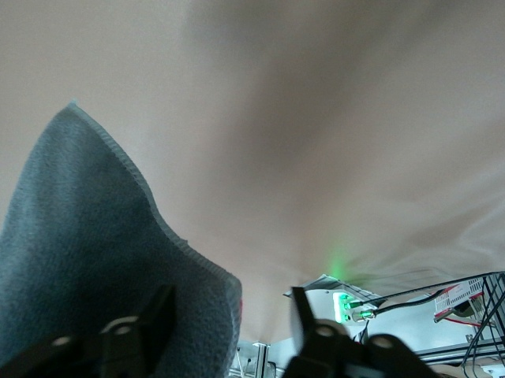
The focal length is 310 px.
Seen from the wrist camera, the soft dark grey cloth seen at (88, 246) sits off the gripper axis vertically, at 0.029 m up.
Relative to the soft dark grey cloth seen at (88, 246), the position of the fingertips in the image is lower.
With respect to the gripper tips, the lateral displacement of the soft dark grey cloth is 0.079 m left.
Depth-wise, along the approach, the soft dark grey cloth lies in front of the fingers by 0.005 m.
